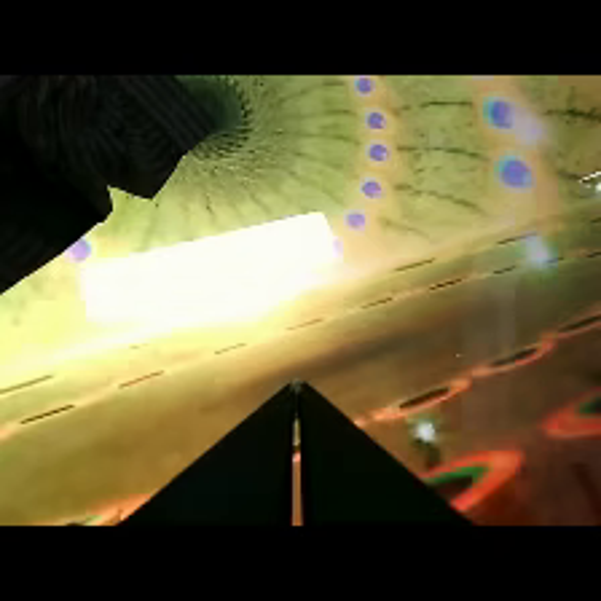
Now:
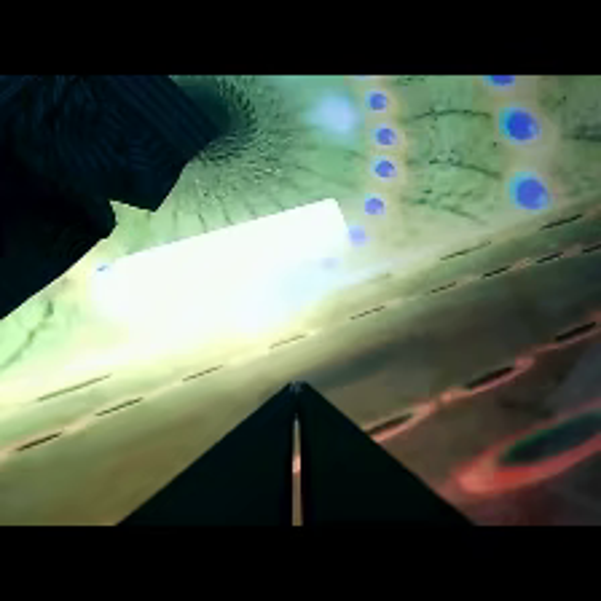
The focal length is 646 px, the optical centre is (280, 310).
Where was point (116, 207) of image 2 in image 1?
[113, 194]
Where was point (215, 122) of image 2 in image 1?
[215, 116]
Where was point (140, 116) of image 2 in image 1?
[141, 106]
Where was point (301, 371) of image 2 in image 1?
[291, 362]
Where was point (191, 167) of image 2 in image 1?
[189, 159]
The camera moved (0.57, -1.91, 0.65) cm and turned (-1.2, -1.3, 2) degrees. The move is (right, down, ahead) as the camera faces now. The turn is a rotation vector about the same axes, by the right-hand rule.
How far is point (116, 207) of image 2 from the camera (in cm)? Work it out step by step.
Same point in image 1: (113, 194)
Lens distortion: small
Without the rotation = (113, 194) rotated by (1.2, 1.3, -2) degrees = (124, 186)
Parallax in y = 186 − 207 = -21 px
Pixels from centre = 186 − 310 = -124 px
Depth = (focal length × move down − pixels from centre × move ahead) / parallax = (646 × (-1.91) − (-124) × 0.65) / (-21) = (-1233.86 − (-80.6)) / (-21) = -1153.26 / (-21) = 54.9 cm
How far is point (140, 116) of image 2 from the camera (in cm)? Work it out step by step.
Same point in image 1: (141, 106)
Lens distortion: small
Without the rotation = (141, 106) rotated by (1.2, 1.3, -2) degrees = (148, 97)
Parallax in y = 97 − 116 = -19 px
Pixels from centre = 97 − 310 = -213 px
Depth = (focal length × move down − pixels from centre × move ahead) / parallax = (646 × (-1.91) − (-213) × 0.65) / (-19) = (-1233.86 − (-138.45)) / (-19) = -1095.41 / (-19) = 57.7 cm
